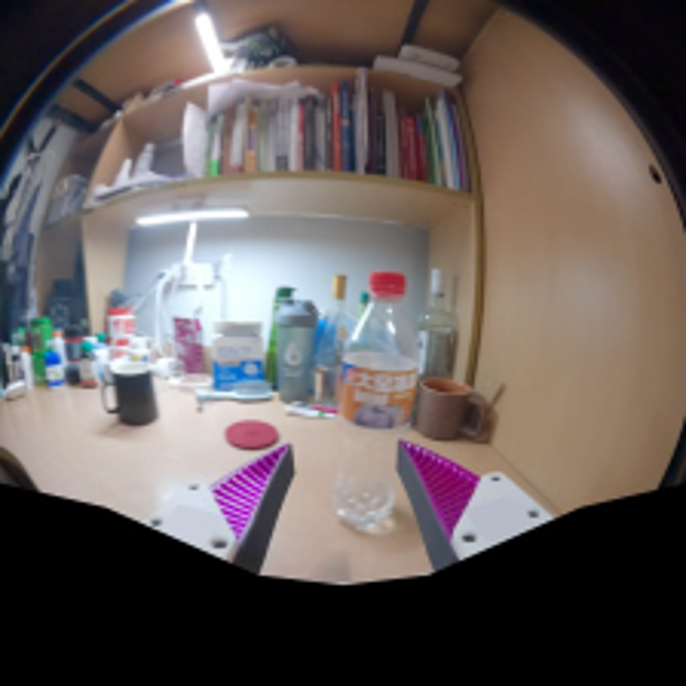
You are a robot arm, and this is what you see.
Quick one: the spot at pixel (267, 488) or the spot at pixel (479, 301), which is farther out from the camera? Format: JSON
=> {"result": "spot at pixel (479, 301)"}
Quick one: the spot at pixel (142, 372) or the spot at pixel (457, 218), which is farther out from the camera? Format: JSON
=> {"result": "spot at pixel (457, 218)"}
Quick one: the spot at pixel (277, 274) or the spot at pixel (218, 411), which is farther out from the camera? Format: JSON
=> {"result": "spot at pixel (277, 274)"}
How far is the spot at pixel (277, 274) to the spot at pixel (457, 218) (metres)? Format: JSON
=> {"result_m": 0.563}
